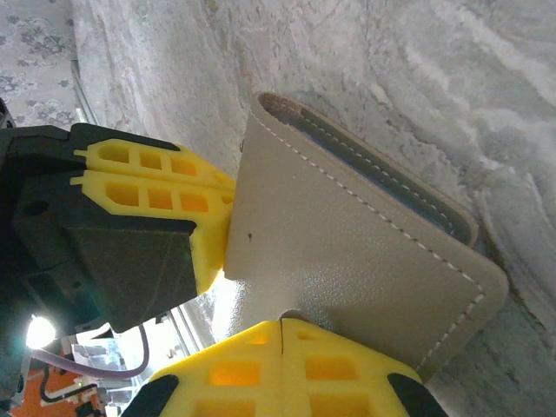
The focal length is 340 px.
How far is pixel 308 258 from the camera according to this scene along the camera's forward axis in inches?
3.31

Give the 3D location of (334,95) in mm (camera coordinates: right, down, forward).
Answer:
(15, -31, 93)

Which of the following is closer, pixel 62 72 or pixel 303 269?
pixel 303 269

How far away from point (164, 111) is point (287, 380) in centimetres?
18.8

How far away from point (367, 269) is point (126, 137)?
10.3 cm

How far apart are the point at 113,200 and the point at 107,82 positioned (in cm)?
27.5

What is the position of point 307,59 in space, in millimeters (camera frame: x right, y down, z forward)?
(8, -44, 99)

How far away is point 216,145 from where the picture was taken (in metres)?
0.158

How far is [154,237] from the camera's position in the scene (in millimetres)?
101

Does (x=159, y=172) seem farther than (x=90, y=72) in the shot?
No

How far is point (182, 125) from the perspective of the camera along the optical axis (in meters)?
0.188

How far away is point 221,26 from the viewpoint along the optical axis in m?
0.135

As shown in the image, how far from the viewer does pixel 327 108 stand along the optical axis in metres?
0.096

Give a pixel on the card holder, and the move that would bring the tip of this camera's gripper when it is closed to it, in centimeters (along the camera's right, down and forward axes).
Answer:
(347,252), offset (1.4, -2.6, -1.9)

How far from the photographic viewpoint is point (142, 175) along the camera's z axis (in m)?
0.117

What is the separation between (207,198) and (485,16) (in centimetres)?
9.1

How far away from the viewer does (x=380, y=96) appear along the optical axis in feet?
0.267

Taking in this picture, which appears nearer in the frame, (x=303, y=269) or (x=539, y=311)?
(x=539, y=311)
